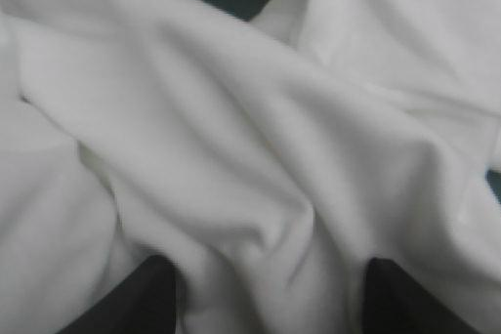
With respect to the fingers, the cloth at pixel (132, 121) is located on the left.
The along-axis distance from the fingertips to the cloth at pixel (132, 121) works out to 13 millimetres.
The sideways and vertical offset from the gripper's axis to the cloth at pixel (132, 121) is 34 millimetres left and 41 millimetres up.
